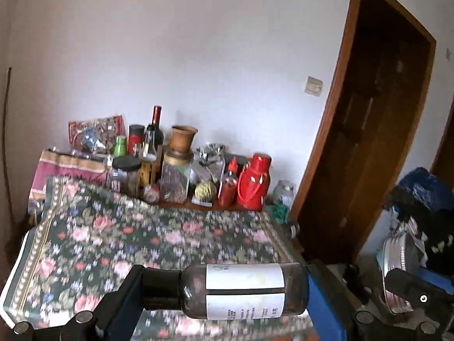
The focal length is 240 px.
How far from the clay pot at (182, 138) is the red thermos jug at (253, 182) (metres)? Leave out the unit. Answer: 0.270
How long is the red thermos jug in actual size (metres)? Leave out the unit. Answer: 0.192
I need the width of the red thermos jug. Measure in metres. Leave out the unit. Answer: 0.101
